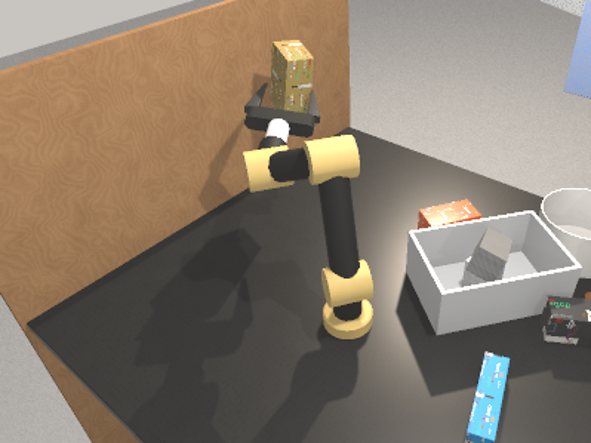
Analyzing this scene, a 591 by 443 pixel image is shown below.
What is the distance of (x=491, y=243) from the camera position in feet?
3.450

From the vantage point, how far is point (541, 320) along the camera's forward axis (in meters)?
1.051

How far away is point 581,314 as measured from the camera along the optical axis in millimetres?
970

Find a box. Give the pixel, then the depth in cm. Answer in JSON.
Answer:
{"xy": [579, 322], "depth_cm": 96.1}

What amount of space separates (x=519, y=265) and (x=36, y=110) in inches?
41.98

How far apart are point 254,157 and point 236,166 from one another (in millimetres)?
470

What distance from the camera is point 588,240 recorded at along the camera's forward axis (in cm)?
107.8

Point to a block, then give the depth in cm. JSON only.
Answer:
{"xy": [489, 255], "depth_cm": 101.8}

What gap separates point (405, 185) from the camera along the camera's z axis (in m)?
1.488

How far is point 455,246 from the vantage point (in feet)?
3.876

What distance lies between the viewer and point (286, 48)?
4.089ft

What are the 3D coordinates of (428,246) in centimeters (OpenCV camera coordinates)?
(30.3, 5.7, 116.8)

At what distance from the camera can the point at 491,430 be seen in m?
0.844

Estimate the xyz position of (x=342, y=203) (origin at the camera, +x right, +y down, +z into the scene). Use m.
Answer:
(0.088, -0.033, 0.957)
